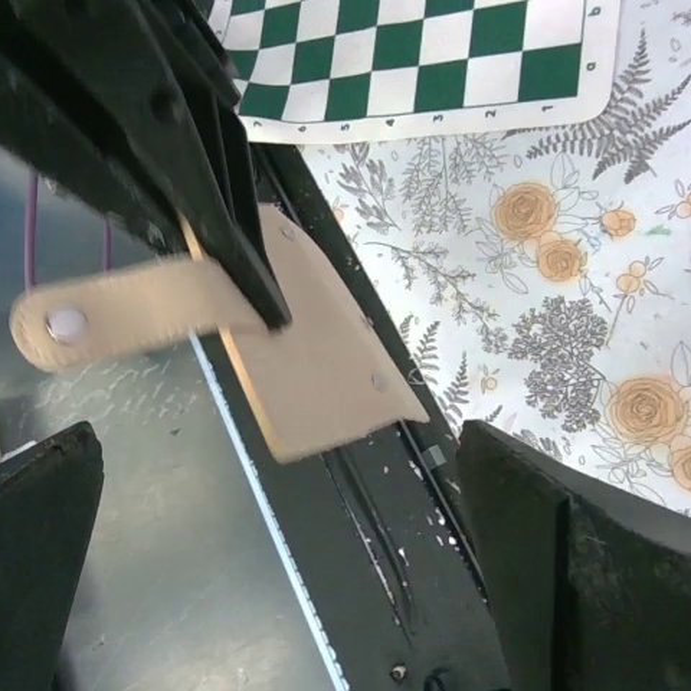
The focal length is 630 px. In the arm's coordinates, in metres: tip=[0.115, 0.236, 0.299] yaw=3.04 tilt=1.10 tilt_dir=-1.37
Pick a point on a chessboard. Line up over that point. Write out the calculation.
Chessboard: pixel (363, 71)
Going straight down, the gripper lands at: (519, 434)
Offset right in the image ≈ -0.098 m
Offset up in the image ≈ 0.283 m
Image right, in the arm's axes = (cos(yaw), sin(yaw)) = (cos(3.04), sin(3.04)) = (-0.995, 0.101)
Image up, in the arm's axes = (-sin(yaw), cos(yaw)) = (-0.101, -0.995)
Move = offset right × image right + offset up × image up = -0.098 × (-0.995, 0.101) + 0.283 × (-0.101, -0.995) = (0.069, -0.291) m
Goal = tip + move = (0.115, 0.236) + (0.069, -0.291) = (0.184, -0.055) m
Length of the move = √(0.069² + (-0.291)²) = 0.299 m
Lined up already (within 0.02 m)? 0.299 ≥ 0.02, so no
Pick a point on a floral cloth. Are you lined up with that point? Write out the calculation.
Floral cloth: pixel (625, 262)
Going straight down, the gripper lands at: (519, 434)
Offset right in the image ≈ 0.069 m
Offset up in the image ≈ 0.104 m
Image right, in the arm's axes = (cos(yaw), sin(yaw)) = (cos(3.04), sin(3.04)) = (-0.995, 0.101)
Image up, in the arm's axes = (-sin(yaw), cos(yaw)) = (-0.101, -0.995)
Move = offset right × image right + offset up × image up = 0.069 × (-0.995, 0.101) + 0.104 × (-0.101, -0.995) = (-0.079, -0.097) m
Goal = tip + move = (0.115, 0.236) + (-0.079, -0.097) = (0.036, 0.139) m
Length of the move = √((-0.079)² + (-0.097)²) = 0.125 m
Lined up (within 0.02 m)? 0.125 ≥ 0.02, so no
